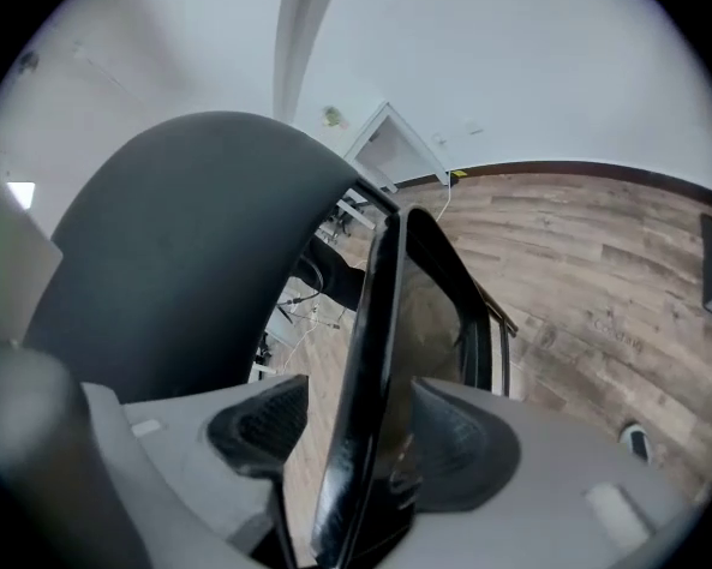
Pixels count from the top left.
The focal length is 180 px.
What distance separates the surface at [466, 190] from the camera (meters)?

1.068m.

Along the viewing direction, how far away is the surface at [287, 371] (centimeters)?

213.8cm.

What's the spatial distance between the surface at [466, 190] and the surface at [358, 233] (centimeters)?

136.1cm.

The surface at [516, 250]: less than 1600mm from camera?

Yes.

